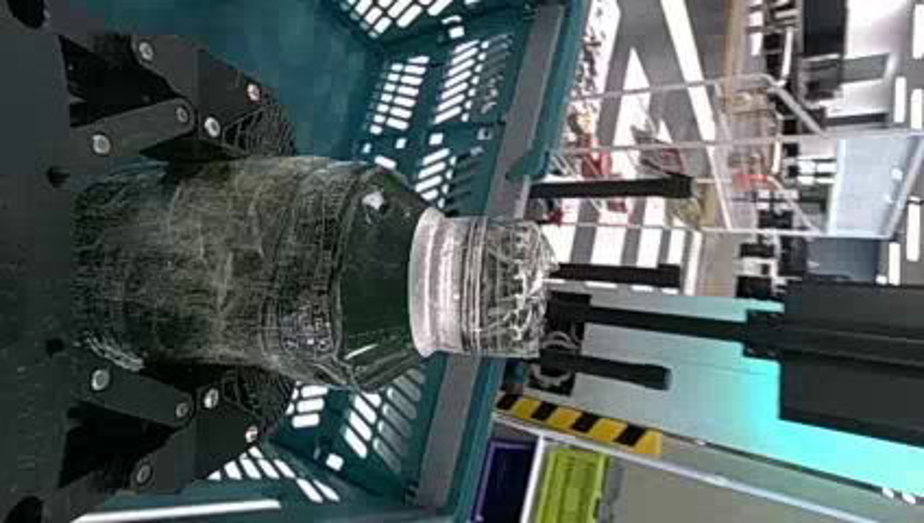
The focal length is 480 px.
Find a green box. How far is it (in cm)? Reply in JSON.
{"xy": [574, 484], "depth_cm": 160.3}
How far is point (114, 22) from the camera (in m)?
0.333
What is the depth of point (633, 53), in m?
3.412
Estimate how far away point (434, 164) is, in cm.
42.7
